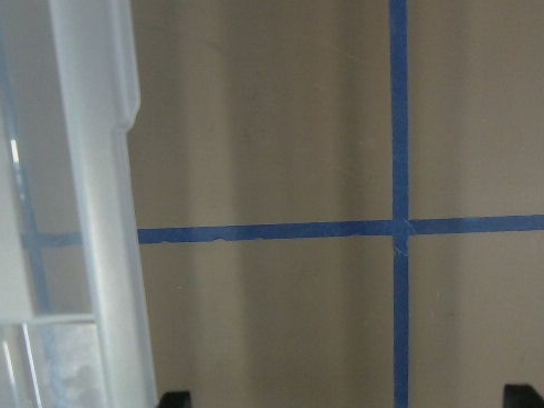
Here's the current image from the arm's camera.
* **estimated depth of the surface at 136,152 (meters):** 0.322
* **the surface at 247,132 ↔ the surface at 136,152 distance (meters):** 0.070
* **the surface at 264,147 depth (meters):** 0.314
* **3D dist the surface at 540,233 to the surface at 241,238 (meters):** 0.188
